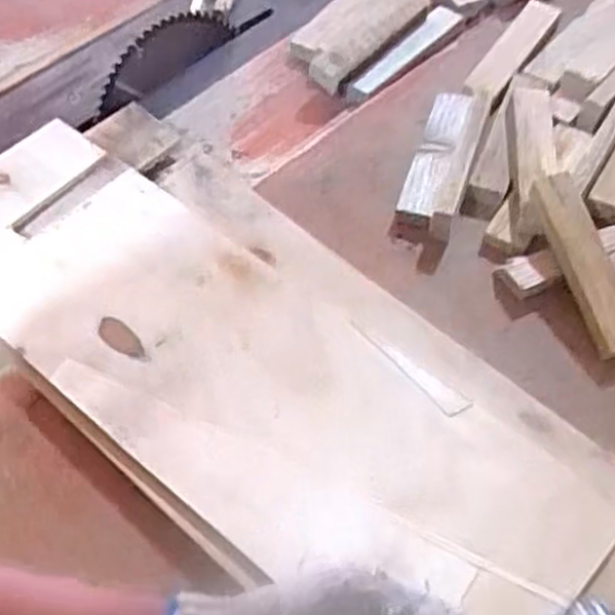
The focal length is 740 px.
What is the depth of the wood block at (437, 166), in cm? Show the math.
Edge pixels: (483, 93), (431, 237)
Real size ≈ 14.0 cm
Apparent size = √((483 − 431)² + (237 − 93)²) = 153 px
Distance from the camera = focal length × real size / apparent size = 740 × 14.0 / 153 = 67.7 cm
